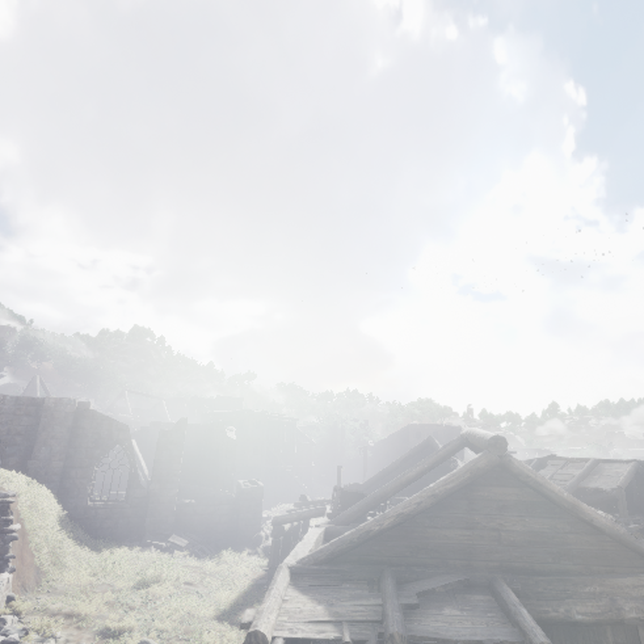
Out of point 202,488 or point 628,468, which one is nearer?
point 628,468

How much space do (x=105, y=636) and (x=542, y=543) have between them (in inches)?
470

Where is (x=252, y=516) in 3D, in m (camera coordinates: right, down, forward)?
(-3.82, 11.24, 24.16)

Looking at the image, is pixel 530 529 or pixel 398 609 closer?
pixel 398 609

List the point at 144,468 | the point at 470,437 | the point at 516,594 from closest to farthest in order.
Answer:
the point at 516,594, the point at 470,437, the point at 144,468

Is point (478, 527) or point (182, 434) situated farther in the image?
point (182, 434)

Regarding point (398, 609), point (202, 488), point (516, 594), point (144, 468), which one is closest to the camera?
point (398, 609)

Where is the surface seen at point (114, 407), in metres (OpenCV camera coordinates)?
(-26.22, 11.37, 56.58)

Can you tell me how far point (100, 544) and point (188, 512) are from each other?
507cm

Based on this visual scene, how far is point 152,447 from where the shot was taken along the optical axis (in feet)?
132

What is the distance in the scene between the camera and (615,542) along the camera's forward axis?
823 cm

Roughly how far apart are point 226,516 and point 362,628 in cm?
1898

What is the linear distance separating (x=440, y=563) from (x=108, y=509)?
1926 cm

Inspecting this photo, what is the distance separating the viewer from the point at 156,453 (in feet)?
76.2

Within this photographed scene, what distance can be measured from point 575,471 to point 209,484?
26.7 metres

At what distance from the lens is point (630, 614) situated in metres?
7.64

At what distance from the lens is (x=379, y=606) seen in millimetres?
7413

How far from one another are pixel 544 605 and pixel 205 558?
54.0 feet

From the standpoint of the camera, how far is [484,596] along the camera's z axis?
310 inches

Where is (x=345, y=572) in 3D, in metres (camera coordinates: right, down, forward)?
(0.54, 5.32, 8.68)

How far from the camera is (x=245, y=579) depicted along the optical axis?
18023 millimetres

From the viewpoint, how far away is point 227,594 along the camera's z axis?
15.8 m

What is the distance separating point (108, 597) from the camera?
1433 cm
